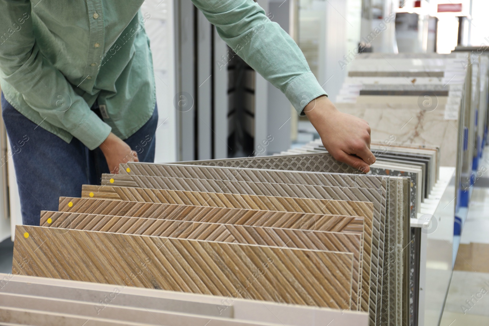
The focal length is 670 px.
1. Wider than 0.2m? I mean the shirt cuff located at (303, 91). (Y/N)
N
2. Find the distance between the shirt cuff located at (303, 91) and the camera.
1.58m
